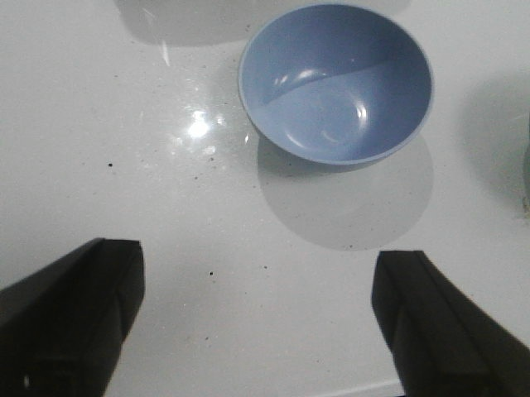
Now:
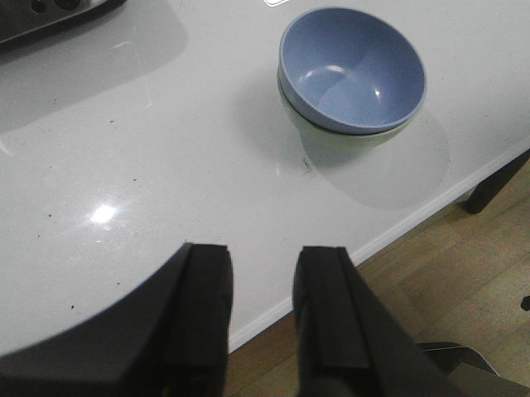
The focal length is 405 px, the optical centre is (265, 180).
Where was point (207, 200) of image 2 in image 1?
[388, 206]
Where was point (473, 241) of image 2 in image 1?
out of view
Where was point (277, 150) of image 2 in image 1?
[490, 174]
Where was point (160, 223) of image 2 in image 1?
[327, 213]
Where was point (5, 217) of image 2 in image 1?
[167, 144]
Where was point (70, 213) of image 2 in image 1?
[234, 164]
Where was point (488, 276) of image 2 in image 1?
out of view
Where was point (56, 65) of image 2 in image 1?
out of view
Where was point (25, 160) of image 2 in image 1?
[200, 85]
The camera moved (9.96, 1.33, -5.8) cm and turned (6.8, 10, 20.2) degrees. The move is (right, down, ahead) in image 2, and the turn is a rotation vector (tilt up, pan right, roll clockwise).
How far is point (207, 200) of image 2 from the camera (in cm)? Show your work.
In image 1: (388, 206)
Lens distortion: small
With the camera's turn undone = (388, 206) rotated by (-6.8, -10, -20.2) degrees = (326, 221)
Parallax in x = 326 - 207 = 119 px
Pixels from centre = 326 - 265 = 61 px
Depth = (focal length * move right - pixels from centre * move ahead) / parallax = (405 * 9.96 - 61 * (-5.8)) / 119 = (4033.8 - (-353.8)) / 119 = 4387.6 / 119 = 36.9 cm
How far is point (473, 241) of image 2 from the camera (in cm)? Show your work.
In image 1: out of view, so can't triangulate
Depth ~ 120.6 cm
